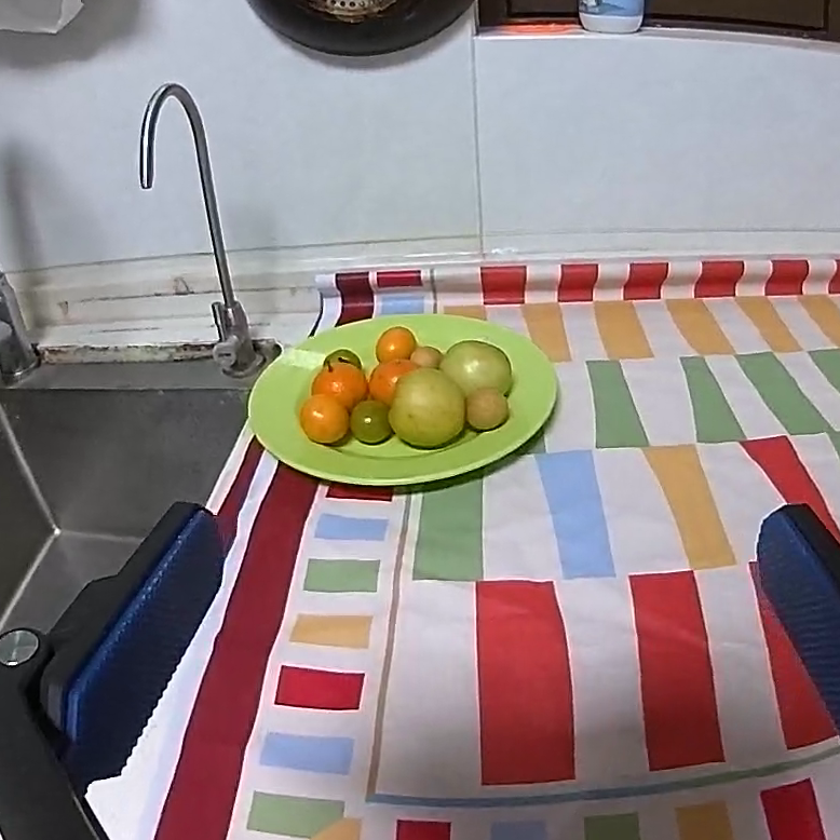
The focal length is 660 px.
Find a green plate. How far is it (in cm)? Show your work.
Pixel: (284, 384)
Endpoints: (249, 414), (556, 385)
Apparent span = sqrt((556 - 249)^2 + (414 - 385)^2) = 308 px
True span ≈ 21.8 cm
Depth = focal length * true span / apparent span = 660 * 21.8 / 308 = 46.7 cm
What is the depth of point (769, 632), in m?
0.283
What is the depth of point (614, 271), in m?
0.608
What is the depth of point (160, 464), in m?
0.575
